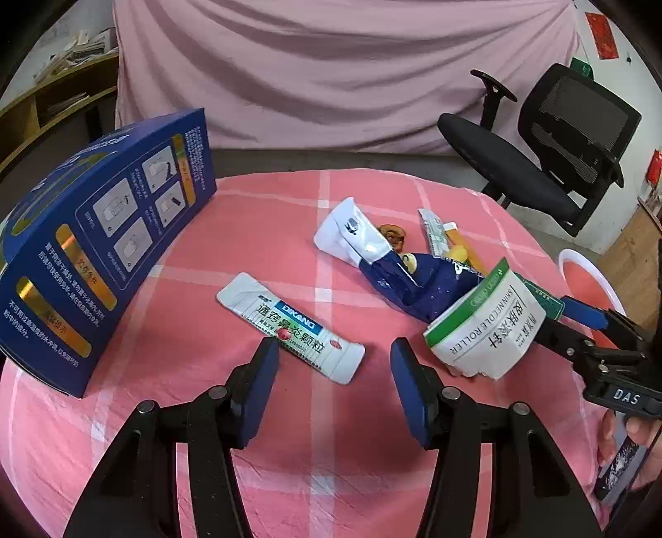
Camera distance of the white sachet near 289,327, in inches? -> 4.9 inches.
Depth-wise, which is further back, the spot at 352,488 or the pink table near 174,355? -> The pink table near 174,355.
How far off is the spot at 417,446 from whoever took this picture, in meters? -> 0.093 meters.
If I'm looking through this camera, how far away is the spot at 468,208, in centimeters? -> 26.4 centimeters.
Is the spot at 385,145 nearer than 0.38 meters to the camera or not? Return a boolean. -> False
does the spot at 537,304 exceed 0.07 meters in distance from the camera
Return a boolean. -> True
